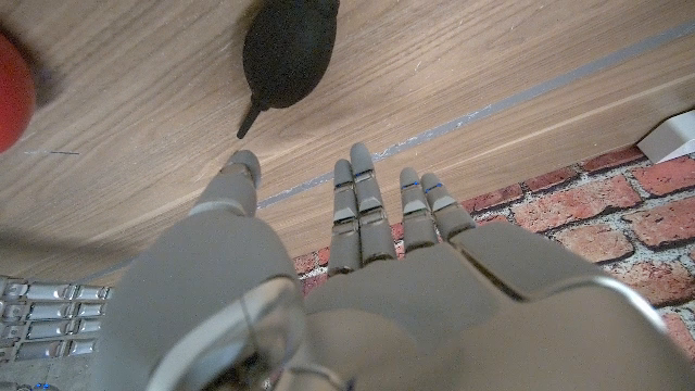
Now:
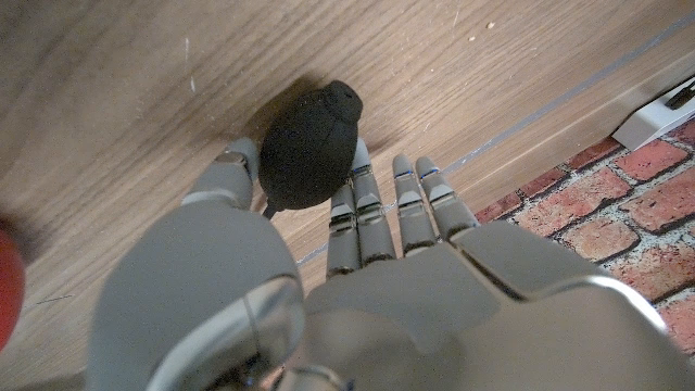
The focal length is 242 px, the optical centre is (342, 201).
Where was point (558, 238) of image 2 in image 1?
[550, 235]
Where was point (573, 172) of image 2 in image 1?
[585, 174]
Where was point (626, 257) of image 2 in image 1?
[614, 266]
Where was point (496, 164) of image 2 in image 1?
[497, 140]
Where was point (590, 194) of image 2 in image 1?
[595, 199]
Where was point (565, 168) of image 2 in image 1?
[577, 169]
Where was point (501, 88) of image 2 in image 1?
[501, 40]
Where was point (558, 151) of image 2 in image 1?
[571, 145]
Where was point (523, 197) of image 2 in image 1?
[526, 190]
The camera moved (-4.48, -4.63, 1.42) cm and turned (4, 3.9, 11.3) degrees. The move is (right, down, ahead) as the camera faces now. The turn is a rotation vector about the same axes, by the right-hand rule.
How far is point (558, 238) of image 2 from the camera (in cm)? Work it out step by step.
Same point in image 1: (550, 235)
Lens distortion: small
With the camera's turn undone = (550, 235) rotated by (-4, -3.9, -11.3) degrees = (528, 212)
Parallax in x = 528 - 558 = -30 px
Pixels from centre = 528 - 342 = 186 px
Depth = (focal length * move right - pixels from centre * move ahead) / parallax = (242 * (-4.48) - 186 * 1.42) / (-30) = (-1084.16 - 264.12) / (-30) = -1348.28 / (-30) = 44.9 cm
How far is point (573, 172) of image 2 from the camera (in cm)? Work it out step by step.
Same point in image 1: (585, 174)
Lens distortion: small
With the camera's turn undone = (585, 174) rotated by (-4, -3.9, -11.3) degrees = (544, 150)
Parallax in x = 544 - 573 = -29 px
Pixels from centre = 544 - 342 = 202 px
Depth = (focal length * move right - pixels from centre * move ahead) / parallax = (242 * (-4.48) - 202 * 1.42) / (-29) = (-1084.16 - 286.84) / (-29) = -1371 / (-29) = 47.3 cm
